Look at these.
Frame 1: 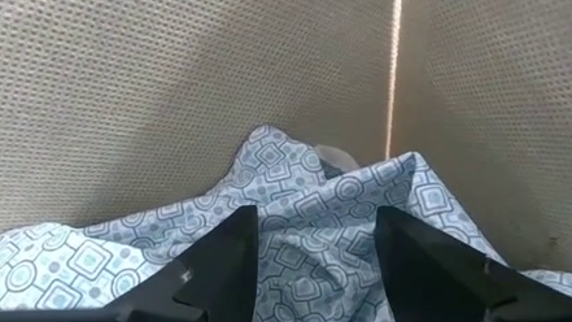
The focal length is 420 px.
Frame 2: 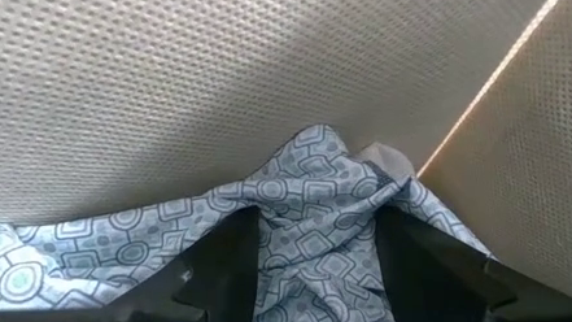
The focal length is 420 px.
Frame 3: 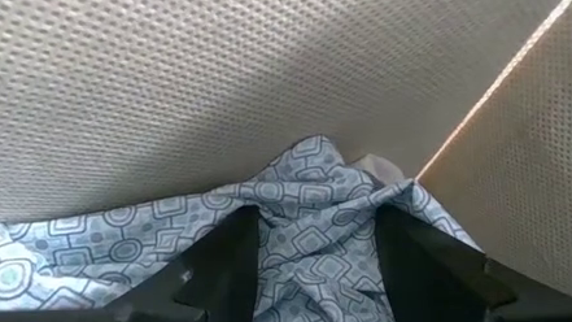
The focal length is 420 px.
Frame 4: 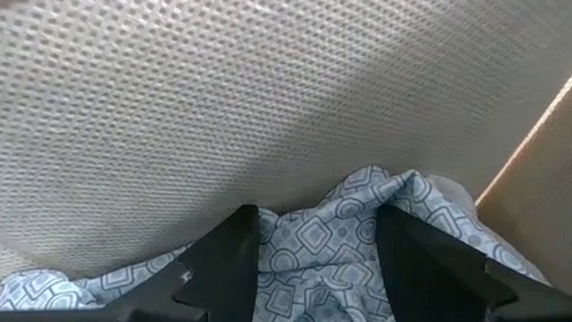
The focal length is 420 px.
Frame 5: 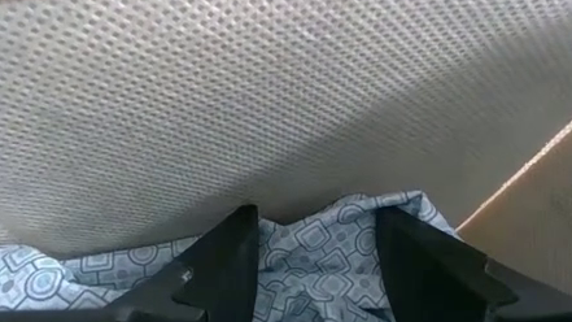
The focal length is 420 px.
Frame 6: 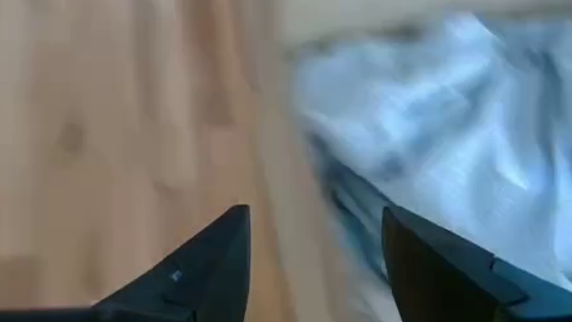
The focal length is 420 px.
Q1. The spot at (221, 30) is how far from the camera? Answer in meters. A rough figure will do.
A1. 0.45

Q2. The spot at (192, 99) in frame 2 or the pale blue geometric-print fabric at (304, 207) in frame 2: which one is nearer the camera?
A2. spot at (192, 99) in frame 2

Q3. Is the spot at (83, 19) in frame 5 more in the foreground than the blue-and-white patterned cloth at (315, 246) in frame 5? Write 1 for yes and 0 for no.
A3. 1

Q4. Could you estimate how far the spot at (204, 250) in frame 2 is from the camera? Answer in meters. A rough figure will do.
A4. 0.08

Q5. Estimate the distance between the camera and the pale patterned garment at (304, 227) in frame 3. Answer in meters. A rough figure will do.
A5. 0.11

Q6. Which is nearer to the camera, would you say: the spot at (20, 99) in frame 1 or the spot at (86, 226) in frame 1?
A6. spot at (20, 99) in frame 1

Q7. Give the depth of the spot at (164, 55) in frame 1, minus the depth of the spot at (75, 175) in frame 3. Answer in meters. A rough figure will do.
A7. 0.04

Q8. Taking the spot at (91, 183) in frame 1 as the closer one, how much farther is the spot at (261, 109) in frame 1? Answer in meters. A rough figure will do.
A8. 0.02

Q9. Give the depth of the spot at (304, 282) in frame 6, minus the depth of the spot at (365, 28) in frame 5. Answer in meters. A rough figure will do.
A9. 0.30

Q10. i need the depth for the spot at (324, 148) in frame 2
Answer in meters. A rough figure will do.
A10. 0.10

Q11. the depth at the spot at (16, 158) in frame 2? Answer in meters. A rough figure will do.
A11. 0.08

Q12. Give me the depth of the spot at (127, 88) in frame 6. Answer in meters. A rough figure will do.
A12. 0.42

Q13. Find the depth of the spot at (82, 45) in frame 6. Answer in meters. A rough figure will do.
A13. 0.43

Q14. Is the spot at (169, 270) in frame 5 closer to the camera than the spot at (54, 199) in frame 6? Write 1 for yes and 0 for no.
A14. 1

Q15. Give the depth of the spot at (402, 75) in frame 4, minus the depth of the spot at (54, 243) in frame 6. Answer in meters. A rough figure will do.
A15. -0.28

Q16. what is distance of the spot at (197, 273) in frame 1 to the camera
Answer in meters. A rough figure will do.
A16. 0.07

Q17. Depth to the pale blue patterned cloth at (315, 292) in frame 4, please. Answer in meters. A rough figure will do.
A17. 0.11

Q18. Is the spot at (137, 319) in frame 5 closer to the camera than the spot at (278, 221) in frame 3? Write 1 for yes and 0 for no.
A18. 1

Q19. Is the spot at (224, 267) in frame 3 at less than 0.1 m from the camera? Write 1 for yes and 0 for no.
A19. 1

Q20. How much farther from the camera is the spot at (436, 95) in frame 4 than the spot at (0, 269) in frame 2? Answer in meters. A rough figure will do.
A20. 0.02

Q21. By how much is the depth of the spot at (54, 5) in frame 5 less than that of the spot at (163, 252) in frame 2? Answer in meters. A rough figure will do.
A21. 0.04

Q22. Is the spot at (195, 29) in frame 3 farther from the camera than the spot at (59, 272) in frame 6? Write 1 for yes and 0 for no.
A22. 0

